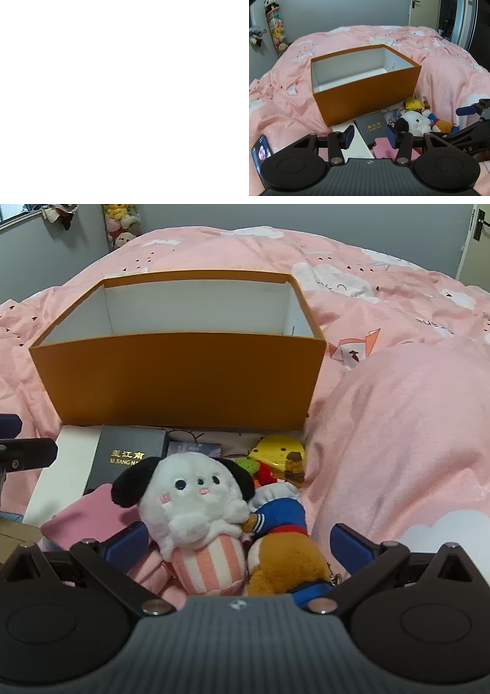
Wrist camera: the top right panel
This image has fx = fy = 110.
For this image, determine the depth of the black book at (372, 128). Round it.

About 27 centimetres

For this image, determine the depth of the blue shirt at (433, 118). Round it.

About 25 centimetres

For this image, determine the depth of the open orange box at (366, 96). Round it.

About 28 centimetres

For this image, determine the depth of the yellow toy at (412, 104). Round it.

About 34 centimetres

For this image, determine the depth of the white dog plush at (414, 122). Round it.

About 21 centimetres

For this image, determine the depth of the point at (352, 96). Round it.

About 26 centimetres

